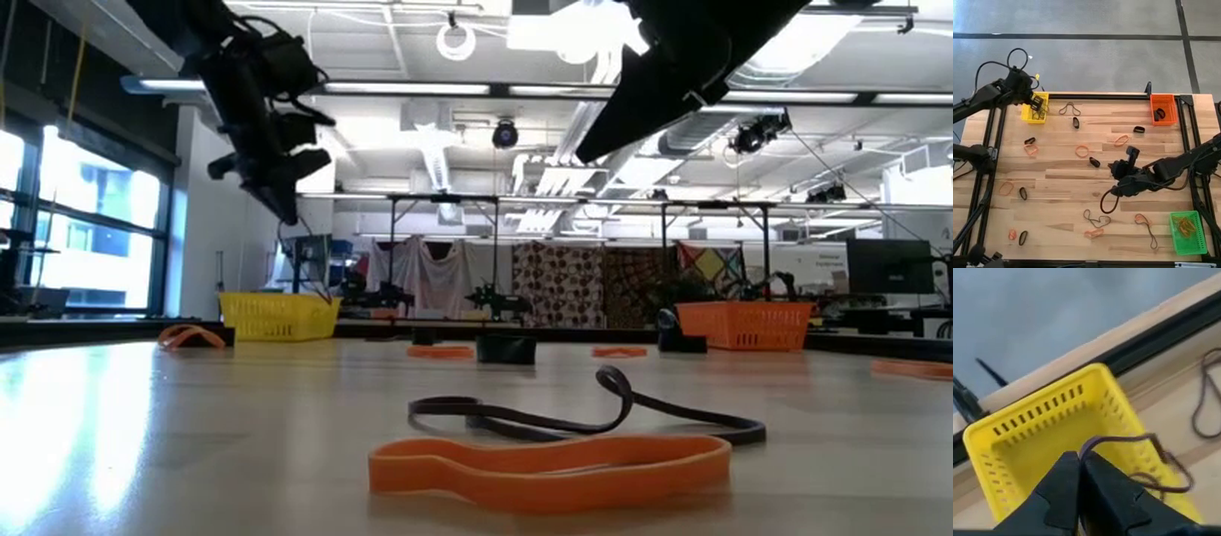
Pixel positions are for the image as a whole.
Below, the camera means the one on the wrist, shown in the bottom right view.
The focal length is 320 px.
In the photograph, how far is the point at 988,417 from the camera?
218 mm

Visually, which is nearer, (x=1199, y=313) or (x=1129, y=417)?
(x=1129, y=417)

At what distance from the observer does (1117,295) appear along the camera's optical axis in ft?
4.476

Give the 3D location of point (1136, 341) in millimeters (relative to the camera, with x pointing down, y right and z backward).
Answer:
(-51, 41, -276)

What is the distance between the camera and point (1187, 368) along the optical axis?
0.289m

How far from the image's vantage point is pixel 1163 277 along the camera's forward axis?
4.554 feet

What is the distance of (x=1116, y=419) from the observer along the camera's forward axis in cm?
23.9

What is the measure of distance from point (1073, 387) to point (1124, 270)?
1.314 meters

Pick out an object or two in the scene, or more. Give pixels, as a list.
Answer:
- olive-tan rubber band (1190, 475)

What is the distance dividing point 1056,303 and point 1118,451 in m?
1.210

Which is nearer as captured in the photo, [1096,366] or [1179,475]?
[1096,366]

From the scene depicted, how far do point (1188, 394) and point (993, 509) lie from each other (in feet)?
0.607

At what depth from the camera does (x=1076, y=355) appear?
0.292 metres

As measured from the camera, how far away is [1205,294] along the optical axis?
29.6cm

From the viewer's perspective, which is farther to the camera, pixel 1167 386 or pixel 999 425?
pixel 1167 386

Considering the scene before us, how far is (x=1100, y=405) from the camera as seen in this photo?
259 millimetres

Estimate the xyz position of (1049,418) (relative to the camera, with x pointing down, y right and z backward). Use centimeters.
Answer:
(1.3, -3.1, -25.3)

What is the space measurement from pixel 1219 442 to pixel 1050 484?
0.222m
